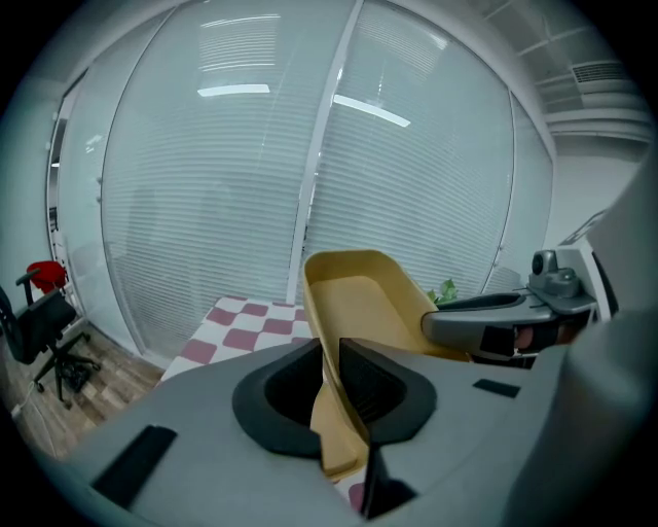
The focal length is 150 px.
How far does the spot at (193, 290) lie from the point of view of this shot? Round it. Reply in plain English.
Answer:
The estimated depth of the spot at (193, 290) from the camera is 0.51 metres.
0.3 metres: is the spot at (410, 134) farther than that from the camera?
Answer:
Yes
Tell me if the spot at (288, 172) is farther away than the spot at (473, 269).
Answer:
No
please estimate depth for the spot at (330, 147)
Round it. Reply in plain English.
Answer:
Seen from the camera, the spot at (330, 147) lies at a depth of 0.43 metres.
